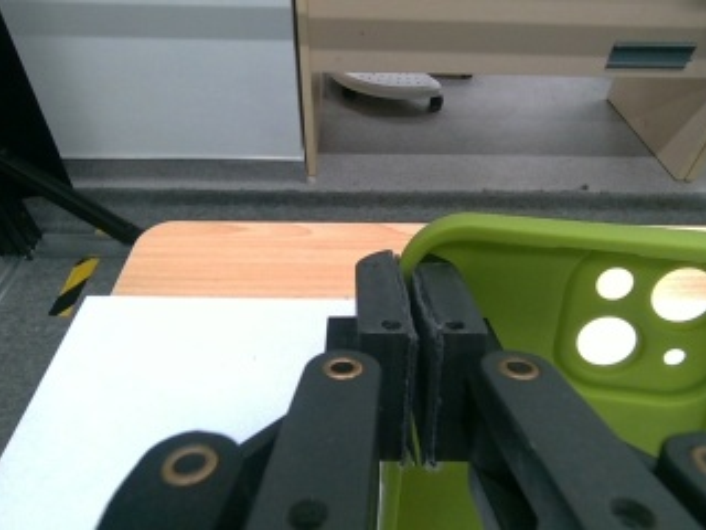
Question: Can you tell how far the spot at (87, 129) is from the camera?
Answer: 134 centimetres

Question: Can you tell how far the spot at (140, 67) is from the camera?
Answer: 121 centimetres

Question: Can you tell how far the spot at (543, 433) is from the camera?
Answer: 6 centimetres

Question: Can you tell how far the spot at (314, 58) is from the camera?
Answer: 124 centimetres

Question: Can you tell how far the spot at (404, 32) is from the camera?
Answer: 120 centimetres

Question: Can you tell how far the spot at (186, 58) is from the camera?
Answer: 120 centimetres

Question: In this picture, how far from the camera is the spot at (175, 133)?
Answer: 135 centimetres

